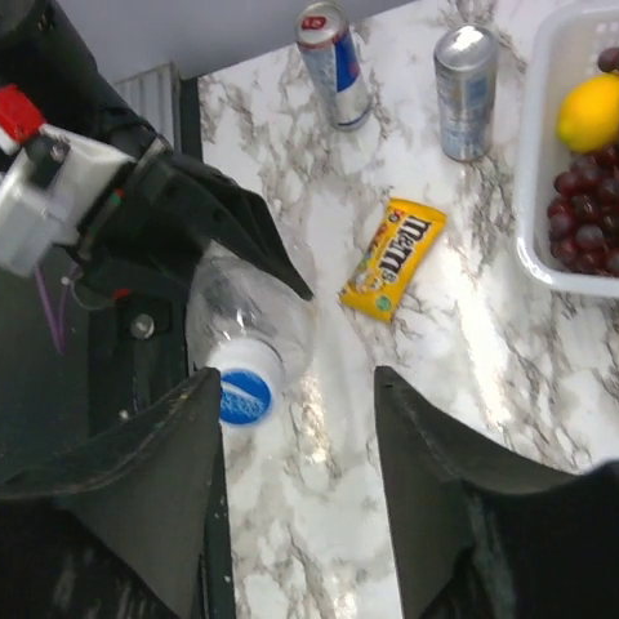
<question>Zoomed in at the bottom of this image and scrolling up, which of the yellow candy packet at pixel x=395, y=258 or the cap at pixel x=246, y=395 comes into view first?</question>
<answer>The cap</answer>
<question>Turning the photo 90 degrees so its left edge becomes the bottom, would the yellow candy packet at pixel x=395, y=258 be above or below the gripper?</question>
<answer>Above</answer>
